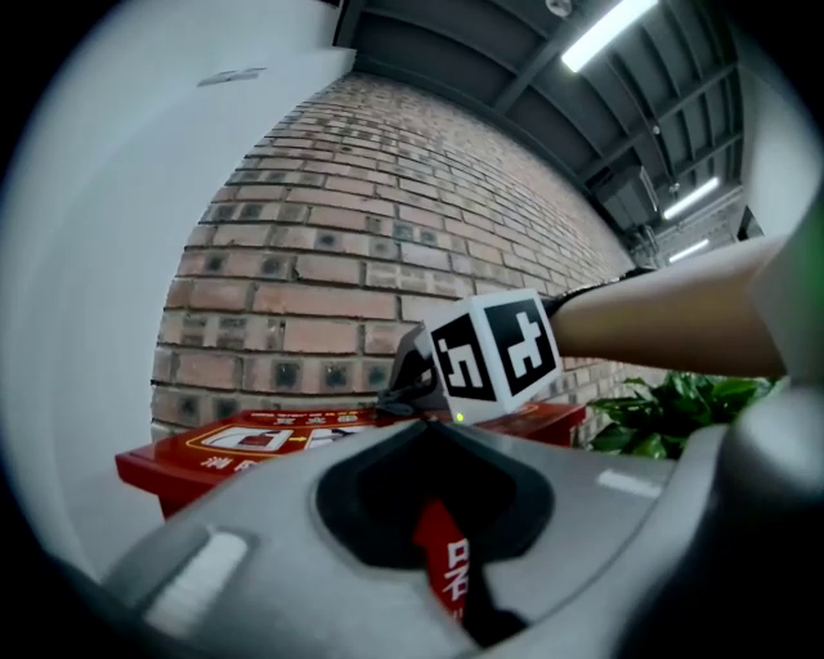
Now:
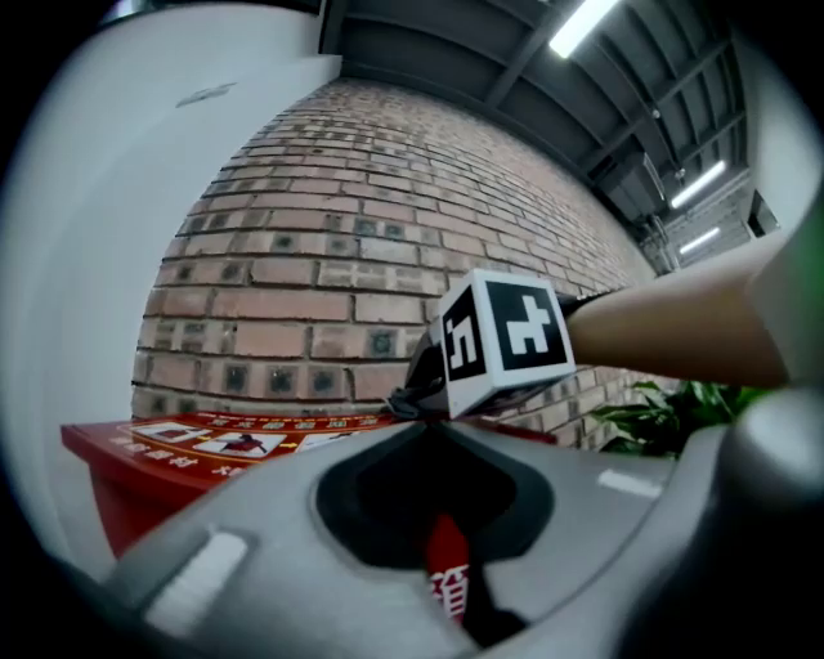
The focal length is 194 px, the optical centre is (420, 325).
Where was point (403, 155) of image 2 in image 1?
[427, 161]
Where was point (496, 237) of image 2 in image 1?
[510, 247]
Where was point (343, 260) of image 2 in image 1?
[386, 262]
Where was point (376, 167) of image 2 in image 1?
[405, 172]
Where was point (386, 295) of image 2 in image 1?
[427, 297]
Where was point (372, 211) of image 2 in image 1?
[407, 217]
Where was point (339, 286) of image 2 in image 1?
[385, 287]
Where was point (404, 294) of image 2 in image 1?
[442, 297]
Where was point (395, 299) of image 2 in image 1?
[435, 301]
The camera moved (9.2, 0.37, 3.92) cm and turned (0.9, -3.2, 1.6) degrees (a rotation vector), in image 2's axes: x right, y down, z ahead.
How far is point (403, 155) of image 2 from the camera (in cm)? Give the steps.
Same point in image 1: (427, 161)
Lens distortion: too large to triangulate
Estimated depth ~ 50.6 cm
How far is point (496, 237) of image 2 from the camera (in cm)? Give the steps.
Same point in image 1: (510, 247)
Lens distortion: too large to triangulate
Estimated depth ~ 49.9 cm
